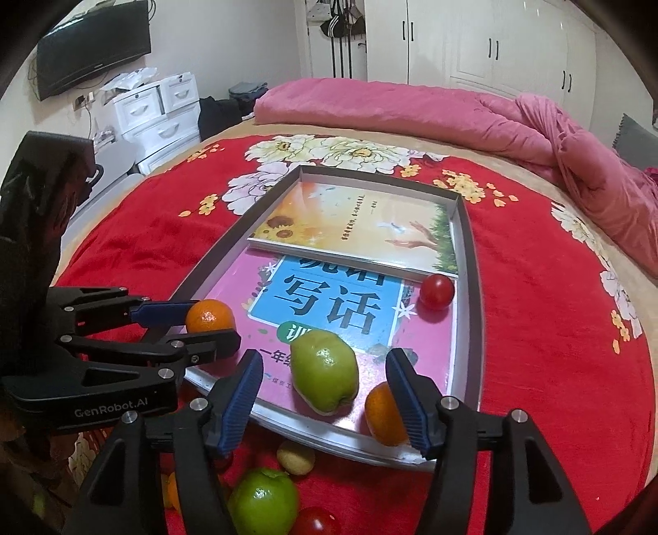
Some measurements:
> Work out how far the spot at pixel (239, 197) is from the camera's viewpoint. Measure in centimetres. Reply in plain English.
The spot at pixel (239, 197) lies at roughly 31.2 centimetres from the camera.
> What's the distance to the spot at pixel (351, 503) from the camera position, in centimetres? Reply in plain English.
The range from the camera to the spot at pixel (351, 503) is 11.0 centimetres.
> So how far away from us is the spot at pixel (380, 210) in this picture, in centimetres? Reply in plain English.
The estimated depth of the spot at pixel (380, 210) from the camera is 27.7 centimetres.
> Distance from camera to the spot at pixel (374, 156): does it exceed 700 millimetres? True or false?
False.
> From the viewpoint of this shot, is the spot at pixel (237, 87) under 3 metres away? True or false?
True.
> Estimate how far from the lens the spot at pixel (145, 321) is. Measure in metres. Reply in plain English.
The spot at pixel (145, 321) sits 0.139 metres from the camera.
